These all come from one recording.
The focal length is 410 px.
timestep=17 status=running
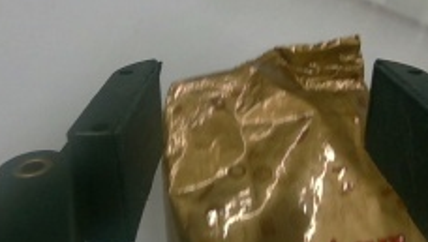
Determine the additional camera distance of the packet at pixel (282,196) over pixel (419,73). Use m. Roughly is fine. 0.03
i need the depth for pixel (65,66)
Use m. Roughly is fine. 0.19
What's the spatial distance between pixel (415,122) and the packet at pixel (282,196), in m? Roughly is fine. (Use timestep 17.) 0.05
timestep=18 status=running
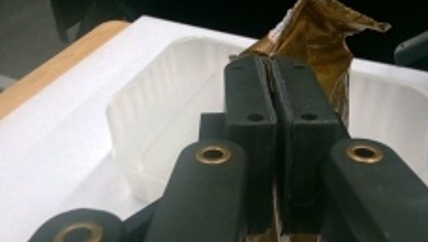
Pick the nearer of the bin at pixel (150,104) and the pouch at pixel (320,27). pouch
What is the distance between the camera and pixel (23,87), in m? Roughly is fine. 0.53
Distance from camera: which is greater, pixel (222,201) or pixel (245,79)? pixel (245,79)
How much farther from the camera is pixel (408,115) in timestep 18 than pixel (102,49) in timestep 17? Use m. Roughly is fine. 0.13
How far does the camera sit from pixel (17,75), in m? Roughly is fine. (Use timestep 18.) 1.71
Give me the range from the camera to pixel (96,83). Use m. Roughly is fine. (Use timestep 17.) 0.18
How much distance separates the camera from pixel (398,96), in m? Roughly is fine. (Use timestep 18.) 0.32
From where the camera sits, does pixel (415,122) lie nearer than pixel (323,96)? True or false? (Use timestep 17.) True.
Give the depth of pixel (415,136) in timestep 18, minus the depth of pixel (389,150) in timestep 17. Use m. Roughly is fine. 0.22
